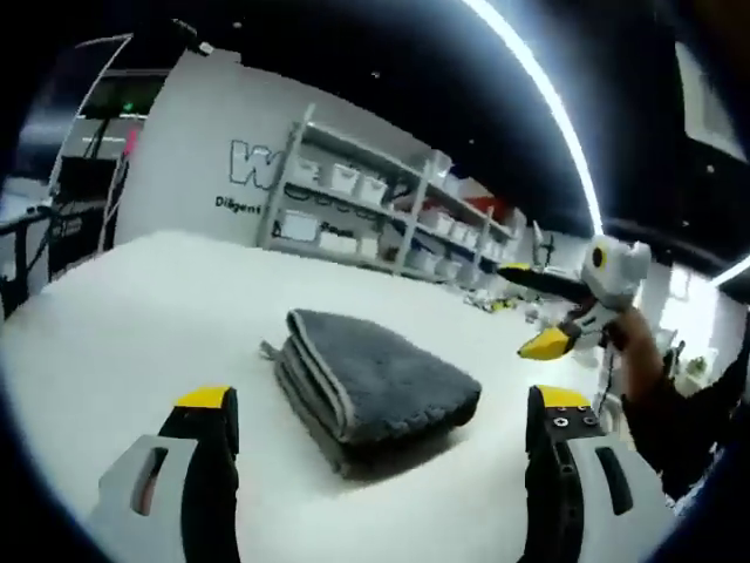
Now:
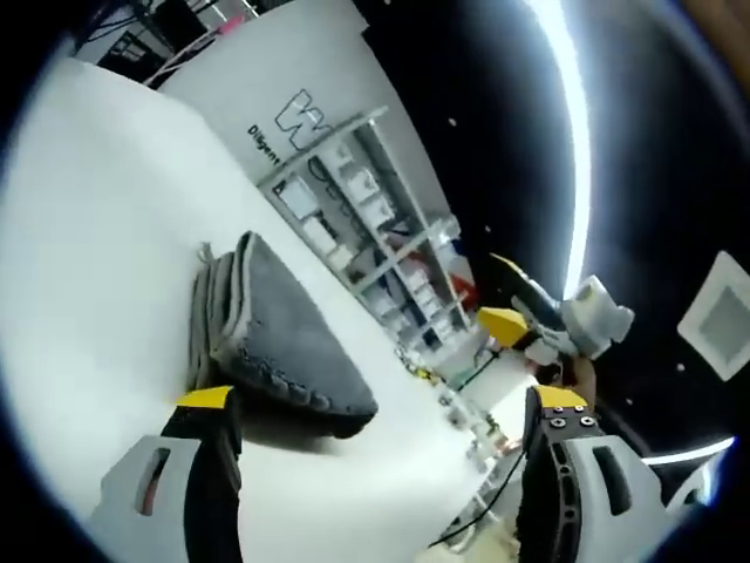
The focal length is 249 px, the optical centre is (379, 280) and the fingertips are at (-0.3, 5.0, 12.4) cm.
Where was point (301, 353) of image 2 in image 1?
[401, 388]
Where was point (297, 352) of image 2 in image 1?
[397, 390]
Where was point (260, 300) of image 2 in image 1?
[343, 370]
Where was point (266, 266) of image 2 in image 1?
[325, 332]
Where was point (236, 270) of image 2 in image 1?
[306, 357]
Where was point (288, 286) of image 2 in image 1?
[352, 331]
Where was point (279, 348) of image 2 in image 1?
[383, 399]
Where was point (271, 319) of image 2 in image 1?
[362, 380]
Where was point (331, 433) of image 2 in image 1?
[453, 426]
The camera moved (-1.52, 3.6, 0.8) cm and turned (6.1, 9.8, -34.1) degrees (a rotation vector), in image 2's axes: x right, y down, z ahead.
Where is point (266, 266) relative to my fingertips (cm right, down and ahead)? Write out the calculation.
Match in image 1: (325, 332)
Lens distortion: small
With the camera's turn undone = (325, 332) rotated by (-6.1, -9.8, 34.1) degrees = (249, 307)
Parallax in y = 307 − 266 = 41 px
Pixels from centre = 307 − 280 = 27 px
Depth = (focal length × move down − pixels from centre × move ahead) / parallax = (249 × 3.6 − 27 × 0.8) / 41 = (896.4 − 21.6) / 41 = 874.8 / 41 = 21.3 cm
Right of the camera ≈ -10.4 cm
Down from the camera ≈ -1.2 cm
Offset = (right, down, depth) − fingertips = (-10.4, -1.2, 21.3) − (-0.3, 5.0, 12.4) = (-10.1, -6.2, 8.9) cm
Would closing now pinch that exact spot? no
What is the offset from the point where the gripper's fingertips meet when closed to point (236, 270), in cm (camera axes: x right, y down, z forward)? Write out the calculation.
Match in image 1: (306, 357)
Lens distortion: large, but it mostly cancels out here
With the camera's turn undone = (306, 357) rotated by (-6.1, -9.8, 34.1) degrees = (213, 319)
Parallax in y = 319 − 270 = 49 px
Pixels from centre = 319 − 280 = 39 px
Depth = (focal length × move down − pixels from centre × move ahead) / parallax = (249 × 3.6 − 39 × 0.8) / 49 = (896.4 − 31.2) / 49 = 865.2 / 49 = 17.7 cm
Right of the camera ≈ -11.5 cm
Down from the camera ≈ -0.8 cm
Offset = (right, down, depth) − fingertips = (-11.5, -0.8, 17.7) − (-0.3, 5.0, 12.4) = (-11.2, -5.8, 5.3) cm
Would closing now pinch that exact spot? no
